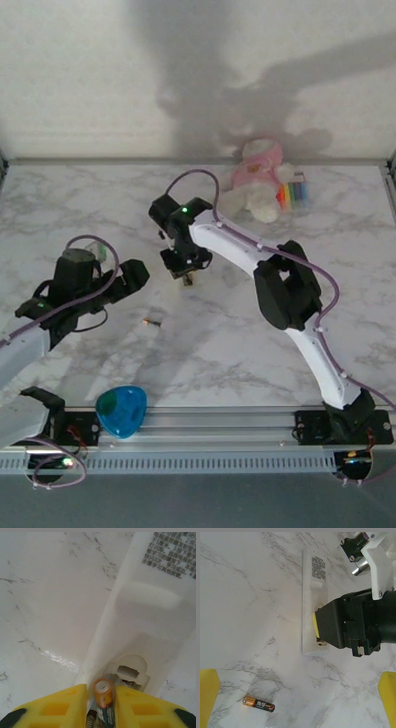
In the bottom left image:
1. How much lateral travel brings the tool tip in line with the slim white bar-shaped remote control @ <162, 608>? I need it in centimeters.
right by 2.9
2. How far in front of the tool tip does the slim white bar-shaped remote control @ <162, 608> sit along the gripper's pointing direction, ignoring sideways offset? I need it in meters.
0.006
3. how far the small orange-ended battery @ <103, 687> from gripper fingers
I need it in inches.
0.4
